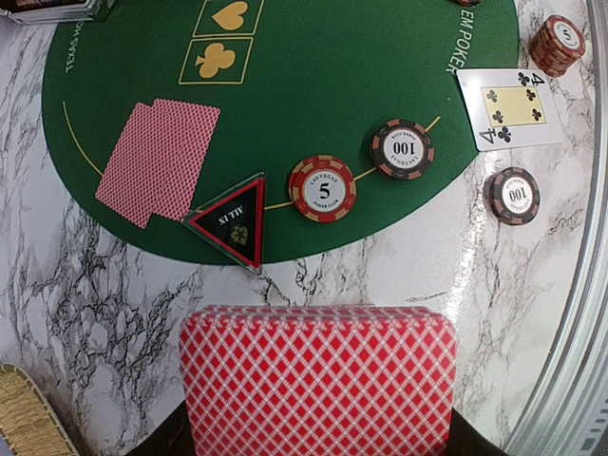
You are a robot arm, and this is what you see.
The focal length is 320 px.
distance camera pixel (x=135, y=264)
A: 5.0 centimetres
B: 10.7 centimetres
C: 2.4 centimetres
D: 22.7 centimetres
D
Compute the depth of pixel (x=527, y=273) in camera coordinates.
A: 19.7 centimetres
B: 9.5 centimetres
A
What's the distance from my viewpoint to pixel (x=88, y=230)?
A: 13.4 centimetres
B: 23.2 centimetres
B
Quick one: depth of pixel (x=369, y=42)?
A: 11.2 centimetres
B: 6.0 centimetres
C: 20.7 centimetres
C
Depth of pixel (x=235, y=22) from the viewer?
A: 21.7 centimetres
B: 13.4 centimetres
A
Give me the direct distance from pixel (x=235, y=22) to pixel (x=135, y=264).
A: 6.6 centimetres
B: 21.1 centimetres
C: 11.8 centimetres
B
